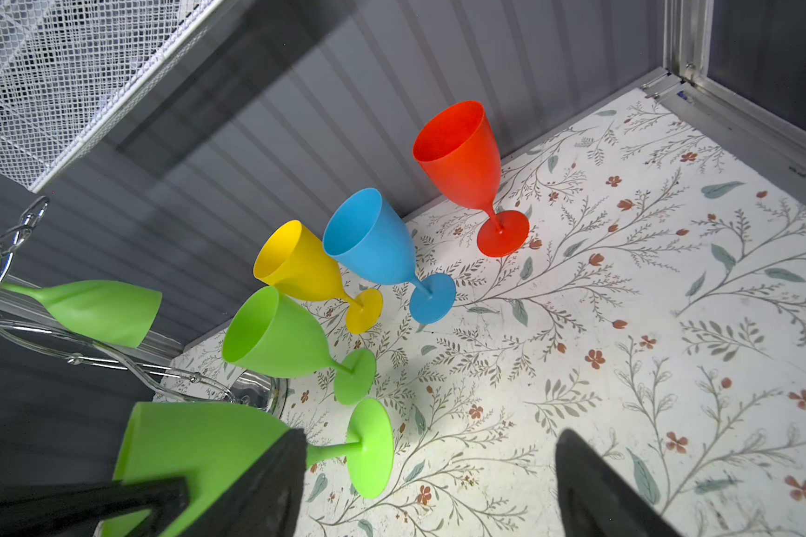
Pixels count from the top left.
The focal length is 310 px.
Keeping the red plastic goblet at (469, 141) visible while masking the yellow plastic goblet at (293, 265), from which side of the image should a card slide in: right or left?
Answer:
left
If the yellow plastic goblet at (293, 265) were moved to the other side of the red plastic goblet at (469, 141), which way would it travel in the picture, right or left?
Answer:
right
